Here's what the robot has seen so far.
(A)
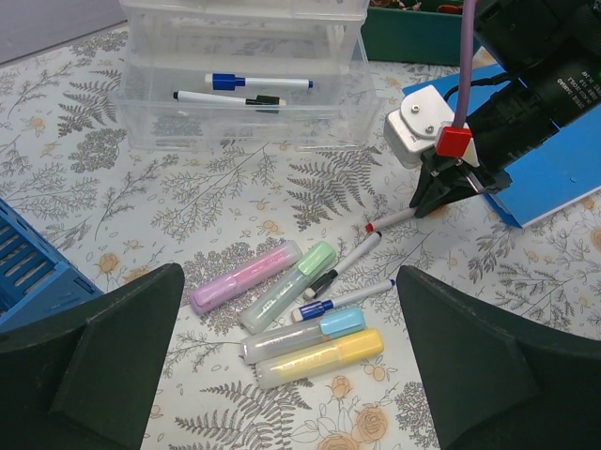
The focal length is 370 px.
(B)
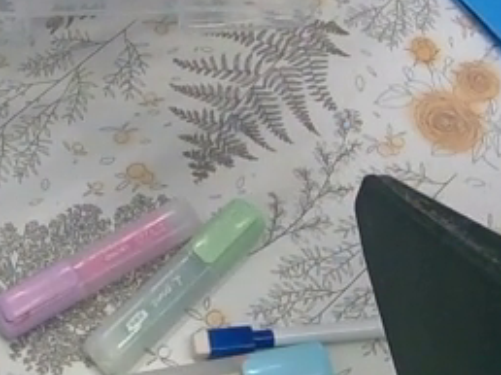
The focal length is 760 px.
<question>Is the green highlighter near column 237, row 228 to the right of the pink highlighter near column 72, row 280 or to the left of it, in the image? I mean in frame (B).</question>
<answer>right</answer>
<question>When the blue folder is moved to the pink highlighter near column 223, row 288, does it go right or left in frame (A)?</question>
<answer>left</answer>
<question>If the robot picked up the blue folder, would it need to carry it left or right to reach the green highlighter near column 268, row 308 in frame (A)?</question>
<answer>left</answer>
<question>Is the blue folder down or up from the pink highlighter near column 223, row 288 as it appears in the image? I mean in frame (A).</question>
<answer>up</answer>
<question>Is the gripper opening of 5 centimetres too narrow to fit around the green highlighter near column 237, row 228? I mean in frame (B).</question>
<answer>no</answer>
